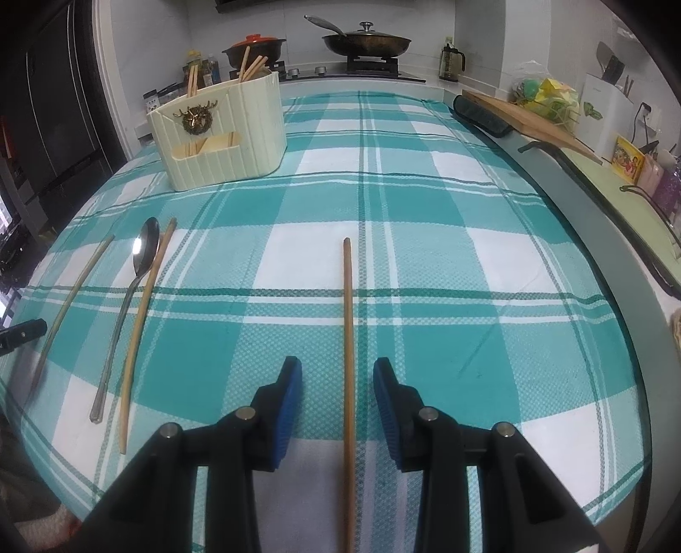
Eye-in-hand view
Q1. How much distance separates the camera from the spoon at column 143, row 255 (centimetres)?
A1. Somewhere near 19.6 cm.

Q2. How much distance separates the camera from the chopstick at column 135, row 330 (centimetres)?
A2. Somewhere near 15.6 cm.

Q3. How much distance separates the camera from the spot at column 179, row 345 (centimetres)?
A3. Somewhere near 15.5 cm.

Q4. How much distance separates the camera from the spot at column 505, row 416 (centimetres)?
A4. Somewhere near 11.6 cm.

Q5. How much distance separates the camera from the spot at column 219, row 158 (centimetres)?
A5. Somewhere near 25.9 cm.

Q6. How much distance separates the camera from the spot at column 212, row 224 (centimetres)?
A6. Somewhere near 23.5 cm.

